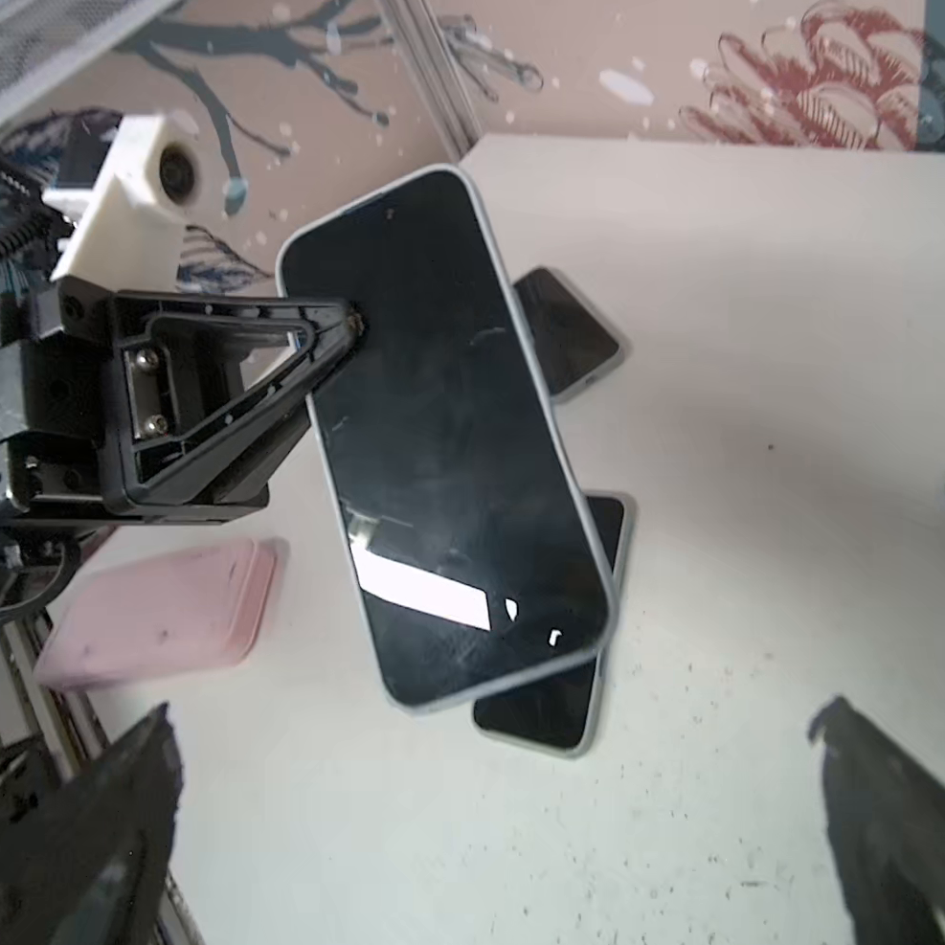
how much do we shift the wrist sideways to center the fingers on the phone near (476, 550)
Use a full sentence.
In the left-right direction, the phone near (476, 550) is displaced from the claw by 0.8 centimetres left.
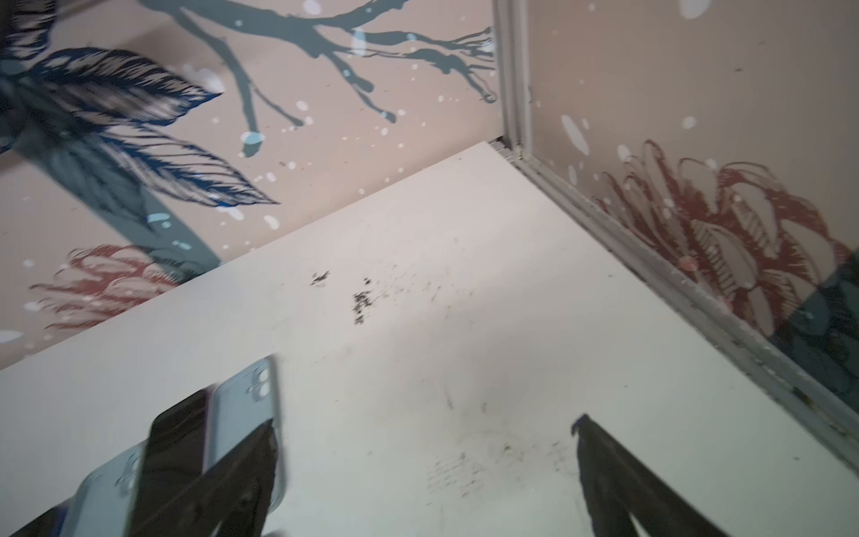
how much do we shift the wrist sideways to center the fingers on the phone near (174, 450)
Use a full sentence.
In the left-right direction, the phone near (174, 450) is displaced from the claw by 26.9 centimetres left.
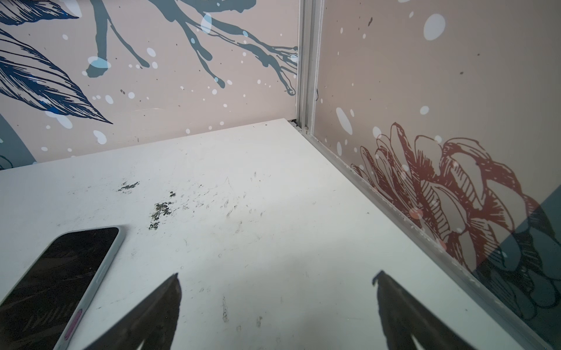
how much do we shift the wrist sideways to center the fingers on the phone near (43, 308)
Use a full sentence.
In the left-right direction, the phone near (43, 308) is displaced from the claw by 21.4 centimetres left.
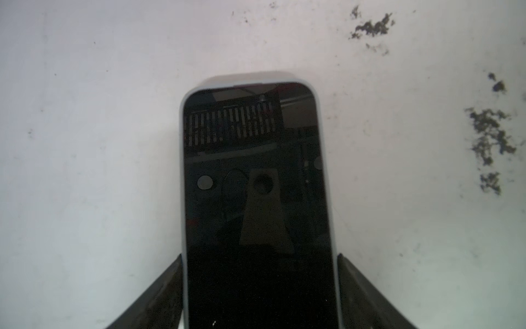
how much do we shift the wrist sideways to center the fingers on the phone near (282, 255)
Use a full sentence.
In the left-right direction, the phone near (282, 255) is displaced from the claw by 0.9 centimetres right.
